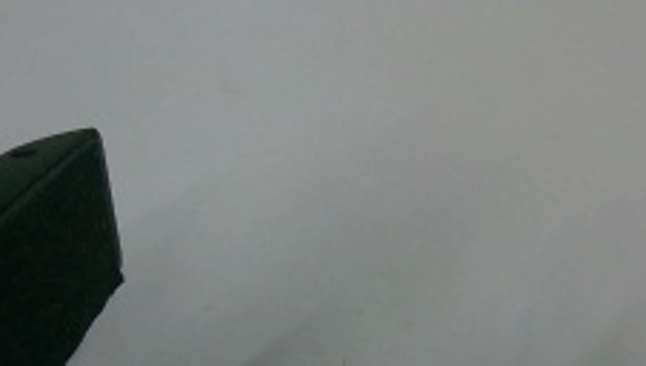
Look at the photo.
Depth of point (x=561, y=35) from the viewer in cm?
18.6
In three-dimensional space, how far apart are point (x=10, y=227) and point (x=172, y=155) in cm?
8.5
Need depth of point (x=4, y=121) from the camera. In cm, please.
15.8
